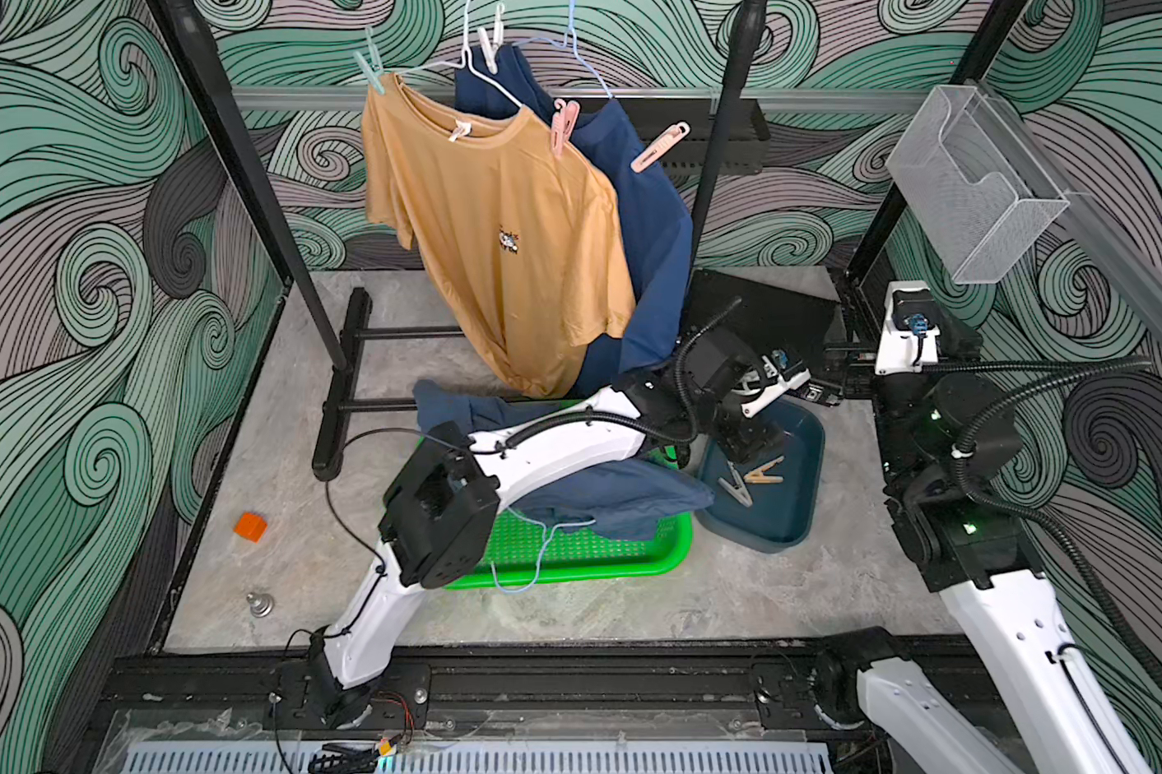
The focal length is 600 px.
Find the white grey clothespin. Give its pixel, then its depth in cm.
(738, 488), 91.8 cm
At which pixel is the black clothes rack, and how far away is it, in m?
(339, 405), 0.988 m
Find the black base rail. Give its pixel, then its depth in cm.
(555, 693), 76.2 cm
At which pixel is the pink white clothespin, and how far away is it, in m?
(652, 152), 0.597 m
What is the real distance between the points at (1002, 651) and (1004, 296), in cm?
62.4
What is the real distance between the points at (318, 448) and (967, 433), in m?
0.854
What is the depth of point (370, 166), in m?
0.877
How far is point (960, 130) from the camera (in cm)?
92.9
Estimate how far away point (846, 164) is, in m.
1.089
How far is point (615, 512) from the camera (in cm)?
79.7
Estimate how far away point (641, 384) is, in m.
0.633
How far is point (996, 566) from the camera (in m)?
0.468
